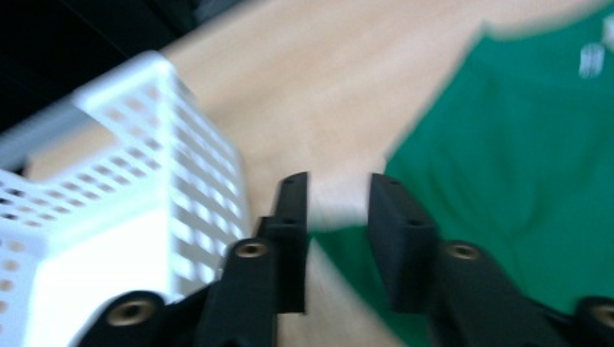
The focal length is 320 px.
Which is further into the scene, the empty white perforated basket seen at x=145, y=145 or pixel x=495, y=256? The empty white perforated basket seen at x=145, y=145 sits farther back.
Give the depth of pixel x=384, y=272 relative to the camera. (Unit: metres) Pixel x=384, y=272 sits about 0.085 m away.
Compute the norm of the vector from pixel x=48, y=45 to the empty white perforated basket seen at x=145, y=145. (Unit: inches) They're about 47.5 in apart.
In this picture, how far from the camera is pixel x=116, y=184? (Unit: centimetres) It's roughly 22.9 cm from the lens.
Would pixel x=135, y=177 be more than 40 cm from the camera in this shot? no
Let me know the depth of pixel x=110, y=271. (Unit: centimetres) Depth: 22.4 cm.
